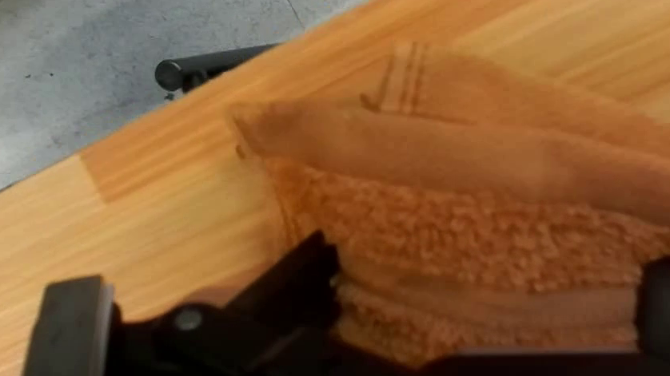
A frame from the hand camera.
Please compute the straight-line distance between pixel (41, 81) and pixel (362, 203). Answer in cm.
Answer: Around 79 centimetres, point to point.
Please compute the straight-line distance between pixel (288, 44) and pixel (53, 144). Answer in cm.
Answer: Around 79 centimetres, point to point.
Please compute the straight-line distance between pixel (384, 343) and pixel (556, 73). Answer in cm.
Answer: Around 7 centimetres, point to point.
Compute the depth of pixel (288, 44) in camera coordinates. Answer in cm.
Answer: It's roughly 13 centimetres from the lens.
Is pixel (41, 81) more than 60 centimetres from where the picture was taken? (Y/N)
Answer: Y
